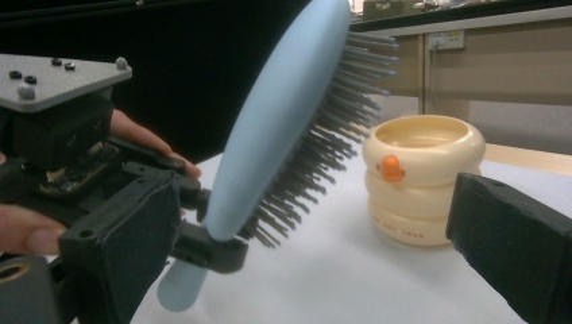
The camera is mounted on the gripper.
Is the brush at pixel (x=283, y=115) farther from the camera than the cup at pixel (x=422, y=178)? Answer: no
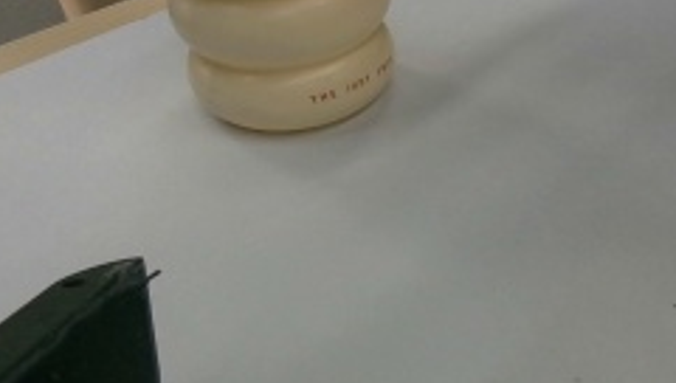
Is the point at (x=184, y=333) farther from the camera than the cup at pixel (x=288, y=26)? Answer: no
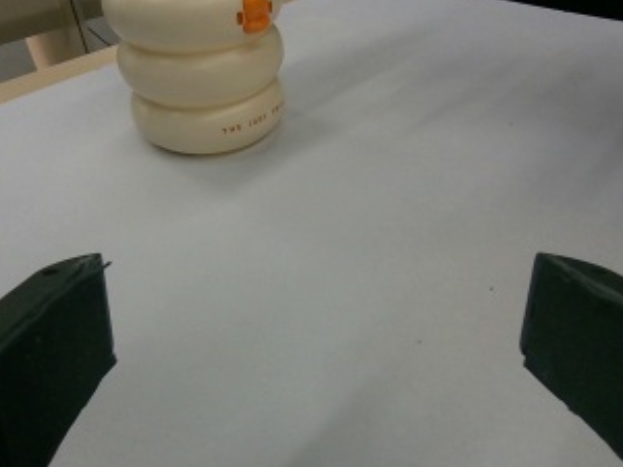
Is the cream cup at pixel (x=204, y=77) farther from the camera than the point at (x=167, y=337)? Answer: yes
